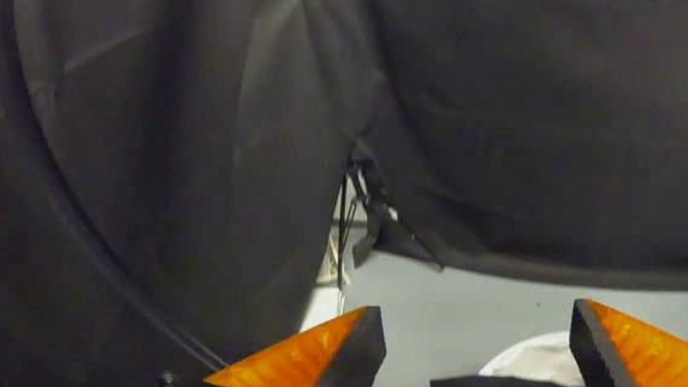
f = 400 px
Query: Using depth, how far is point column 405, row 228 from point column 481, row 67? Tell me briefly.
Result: Close to 69.0 cm.
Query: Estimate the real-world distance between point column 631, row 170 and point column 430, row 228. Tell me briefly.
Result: roughly 69.0 cm
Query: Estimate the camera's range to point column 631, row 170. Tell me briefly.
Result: Somewhere near 83.6 cm.
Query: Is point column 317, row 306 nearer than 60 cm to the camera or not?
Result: No.
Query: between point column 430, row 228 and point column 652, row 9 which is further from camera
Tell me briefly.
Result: Point column 430, row 228, it's more distant.
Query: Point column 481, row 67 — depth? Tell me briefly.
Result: It's about 85.6 cm away.
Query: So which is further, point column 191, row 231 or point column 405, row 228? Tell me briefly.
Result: Point column 405, row 228 is the more distant one.
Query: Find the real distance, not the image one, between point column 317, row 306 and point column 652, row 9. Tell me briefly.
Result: 133.2 cm or so.
